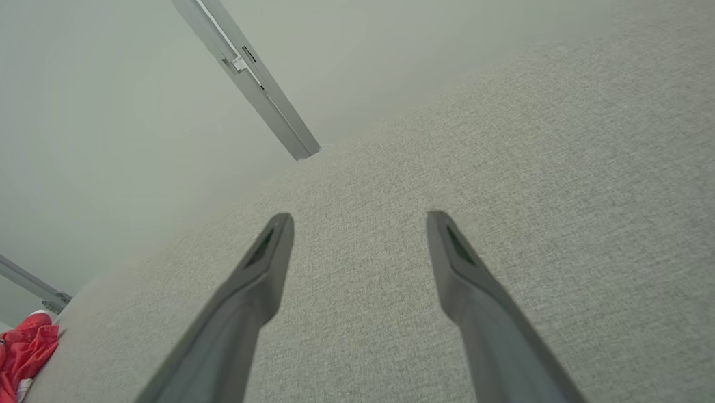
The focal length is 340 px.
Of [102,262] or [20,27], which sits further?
[102,262]

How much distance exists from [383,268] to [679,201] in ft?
0.557

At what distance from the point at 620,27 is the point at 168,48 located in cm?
71.5

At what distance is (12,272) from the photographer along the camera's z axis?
3.210 ft

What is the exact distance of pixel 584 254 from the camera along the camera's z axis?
18.0cm

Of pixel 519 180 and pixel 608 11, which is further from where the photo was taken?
pixel 608 11

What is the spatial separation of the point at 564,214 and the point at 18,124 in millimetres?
1052

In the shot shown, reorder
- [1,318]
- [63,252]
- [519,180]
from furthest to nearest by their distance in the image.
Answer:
1. [63,252]
2. [1,318]
3. [519,180]

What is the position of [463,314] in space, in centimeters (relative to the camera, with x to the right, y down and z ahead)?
(2.5, 2.7, 8.1)

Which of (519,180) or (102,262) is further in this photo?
(102,262)

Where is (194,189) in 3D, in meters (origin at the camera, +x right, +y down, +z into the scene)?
(-0.416, -0.029, 0.843)

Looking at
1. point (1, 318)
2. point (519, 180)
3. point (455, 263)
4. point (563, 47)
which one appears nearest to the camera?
point (455, 263)

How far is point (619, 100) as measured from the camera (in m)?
0.244

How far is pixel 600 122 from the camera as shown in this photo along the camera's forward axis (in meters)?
0.237

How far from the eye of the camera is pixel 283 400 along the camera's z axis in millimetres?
206

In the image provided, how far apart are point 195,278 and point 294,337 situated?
17.9cm

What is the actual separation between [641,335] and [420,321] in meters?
0.102

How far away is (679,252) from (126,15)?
0.824m

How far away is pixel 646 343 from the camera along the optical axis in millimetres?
144

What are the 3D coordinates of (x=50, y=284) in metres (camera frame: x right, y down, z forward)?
(-0.995, 0.272, 1.035)

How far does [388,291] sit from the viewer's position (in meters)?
0.223

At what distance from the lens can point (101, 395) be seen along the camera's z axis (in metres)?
0.298

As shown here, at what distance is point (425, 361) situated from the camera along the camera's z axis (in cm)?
18.2
